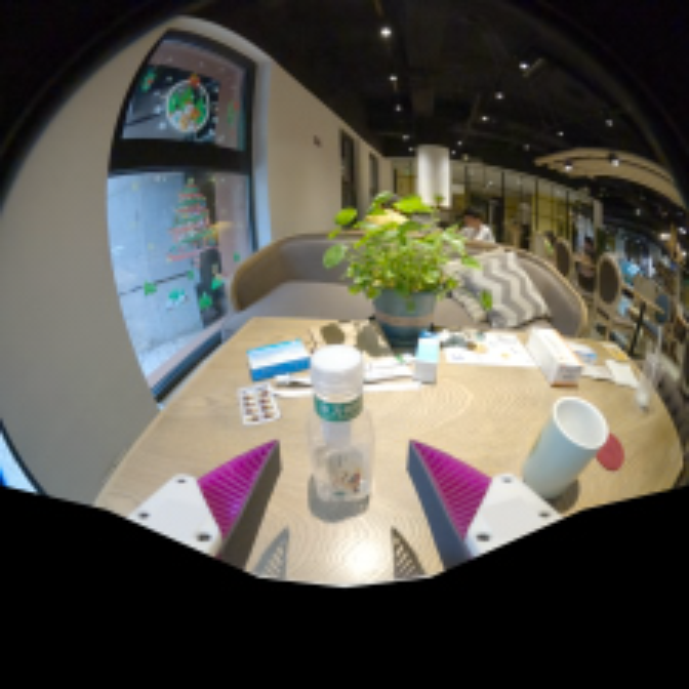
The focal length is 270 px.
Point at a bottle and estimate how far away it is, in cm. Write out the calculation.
Location: (339, 432)
Endpoints: (309, 422), (370, 422)
Size in pixels = 370 - 309 = 61 px
Actual size ≈ 5.0 cm
Distance = focal length × actual size / size in pixels = 270 × 5.0 / 61 = 22.1 cm
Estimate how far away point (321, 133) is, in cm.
221.3
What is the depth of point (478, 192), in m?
4.805
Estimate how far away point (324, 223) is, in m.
2.680
